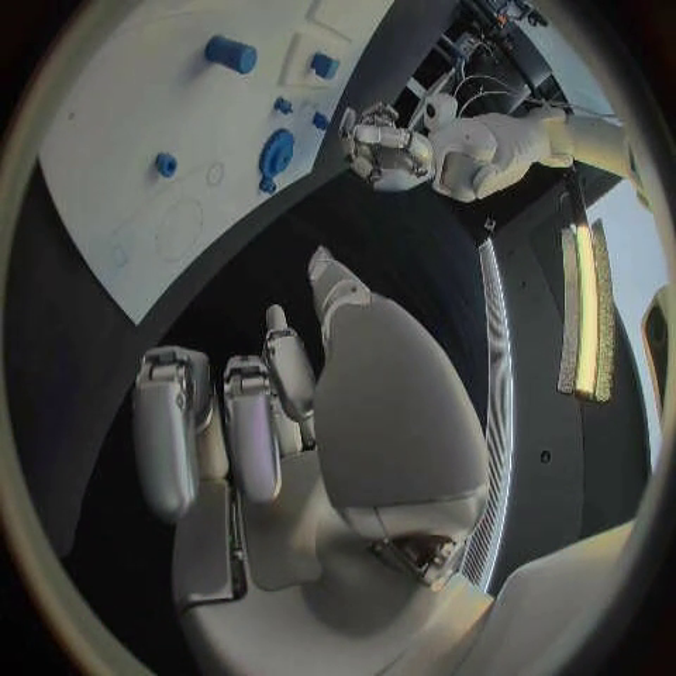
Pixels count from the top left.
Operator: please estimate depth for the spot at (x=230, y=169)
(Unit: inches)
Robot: About 7 inches
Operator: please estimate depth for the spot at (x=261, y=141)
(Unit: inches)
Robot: About 7 inches
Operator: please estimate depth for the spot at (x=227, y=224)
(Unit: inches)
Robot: About 9 inches
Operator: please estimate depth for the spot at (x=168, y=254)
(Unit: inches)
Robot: About 6 inches
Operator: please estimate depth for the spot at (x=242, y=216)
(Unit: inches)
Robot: About 10 inches
